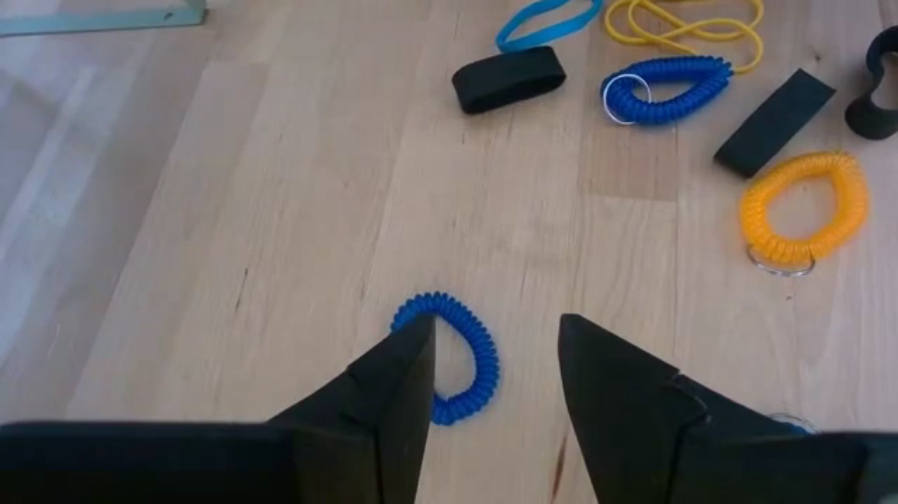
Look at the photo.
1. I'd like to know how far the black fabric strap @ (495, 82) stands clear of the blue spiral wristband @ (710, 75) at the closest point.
1.8 cm
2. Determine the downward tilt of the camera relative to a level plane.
68°
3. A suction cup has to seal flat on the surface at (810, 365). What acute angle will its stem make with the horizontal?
90°
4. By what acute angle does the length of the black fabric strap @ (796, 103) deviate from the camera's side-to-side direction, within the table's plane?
42°
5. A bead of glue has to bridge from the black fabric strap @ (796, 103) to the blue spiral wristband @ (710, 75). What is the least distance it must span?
2.0 cm
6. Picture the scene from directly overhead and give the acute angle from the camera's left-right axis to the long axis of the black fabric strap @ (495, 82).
15°
